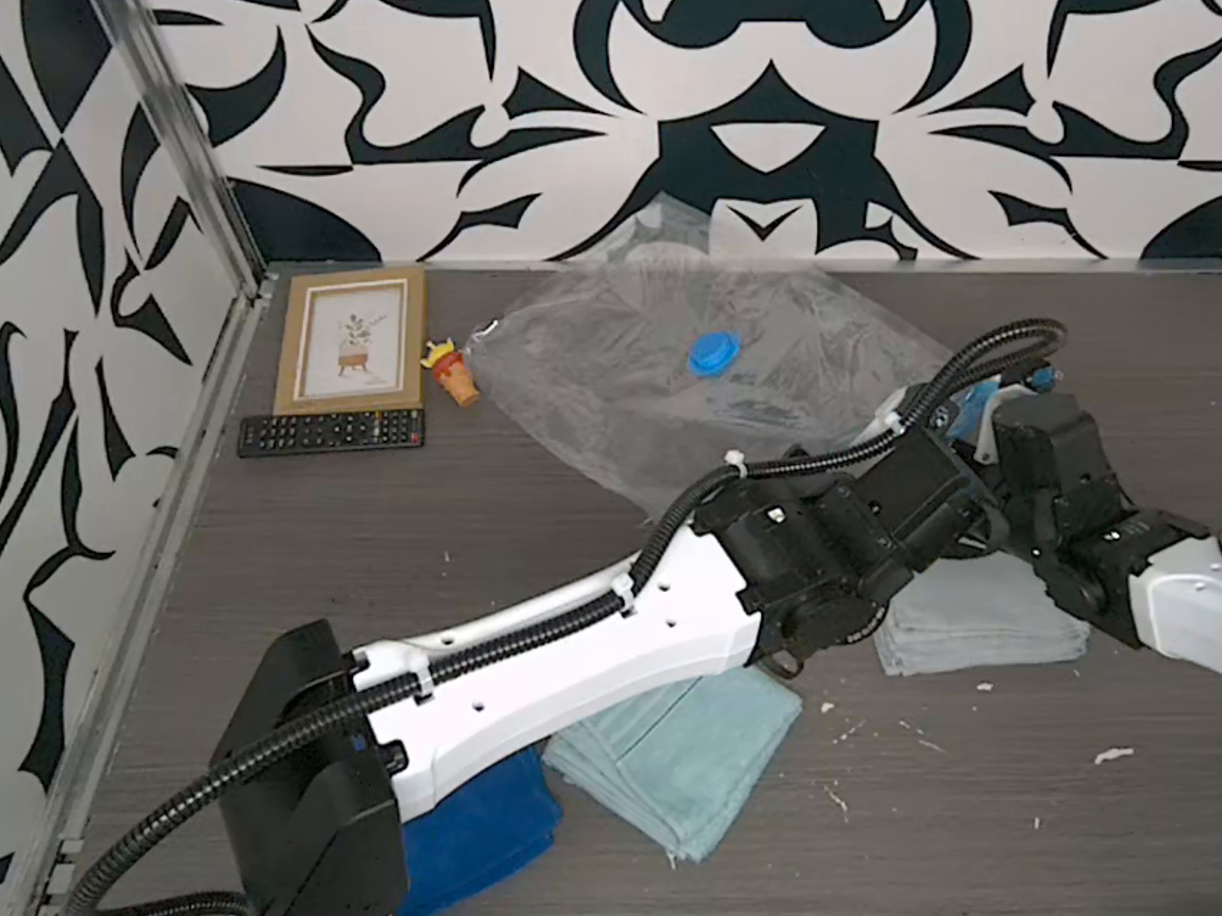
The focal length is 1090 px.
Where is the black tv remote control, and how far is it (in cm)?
(256, 435), 105.1 cm
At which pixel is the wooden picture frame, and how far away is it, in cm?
(353, 339), 114.5 cm
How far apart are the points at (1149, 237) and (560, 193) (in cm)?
66.8
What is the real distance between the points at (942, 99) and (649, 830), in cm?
74.4
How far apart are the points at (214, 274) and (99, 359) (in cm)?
26.5
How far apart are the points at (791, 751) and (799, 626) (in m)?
0.399
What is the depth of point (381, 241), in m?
1.241
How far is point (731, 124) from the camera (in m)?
1.128
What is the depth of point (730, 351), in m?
0.977
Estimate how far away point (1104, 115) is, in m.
1.127
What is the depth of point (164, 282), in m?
1.105
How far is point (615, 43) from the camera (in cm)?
105.2
